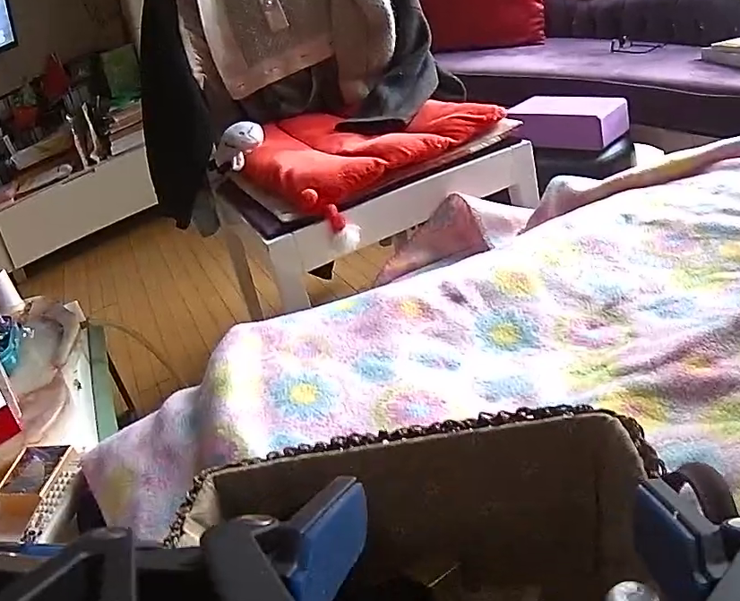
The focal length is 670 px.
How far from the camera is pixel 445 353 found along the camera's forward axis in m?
0.566

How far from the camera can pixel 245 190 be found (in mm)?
1017

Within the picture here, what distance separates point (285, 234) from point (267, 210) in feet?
0.345

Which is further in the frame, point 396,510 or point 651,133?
point 651,133

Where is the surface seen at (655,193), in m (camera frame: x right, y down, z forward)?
(0.331, -0.130, 0.729)

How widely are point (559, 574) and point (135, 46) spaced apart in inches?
101.91

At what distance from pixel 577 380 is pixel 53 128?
2.575 metres

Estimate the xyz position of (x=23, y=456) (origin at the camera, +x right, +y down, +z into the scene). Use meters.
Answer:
(-0.413, 0.172, 0.695)

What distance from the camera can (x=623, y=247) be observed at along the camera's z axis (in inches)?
25.18

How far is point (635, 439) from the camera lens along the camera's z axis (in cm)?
26.2

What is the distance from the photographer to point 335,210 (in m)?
0.829

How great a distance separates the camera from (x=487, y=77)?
5.256 feet

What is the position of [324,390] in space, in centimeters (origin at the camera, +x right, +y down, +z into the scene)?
(-3.7, 7.2, 53.9)

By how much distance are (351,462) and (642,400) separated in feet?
0.733

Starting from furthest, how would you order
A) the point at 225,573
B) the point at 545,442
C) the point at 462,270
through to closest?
the point at 462,270, the point at 545,442, the point at 225,573

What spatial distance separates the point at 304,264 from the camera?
2.767ft

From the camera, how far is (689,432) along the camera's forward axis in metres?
0.382

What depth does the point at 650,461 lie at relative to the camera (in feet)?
0.805

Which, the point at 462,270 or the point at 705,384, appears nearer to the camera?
the point at 705,384

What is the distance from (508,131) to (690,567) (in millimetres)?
919

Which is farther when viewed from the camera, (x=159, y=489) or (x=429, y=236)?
(x=429, y=236)

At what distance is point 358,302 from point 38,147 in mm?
2105

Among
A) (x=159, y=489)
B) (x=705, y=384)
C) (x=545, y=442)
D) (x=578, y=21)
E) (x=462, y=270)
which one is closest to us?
(x=545, y=442)
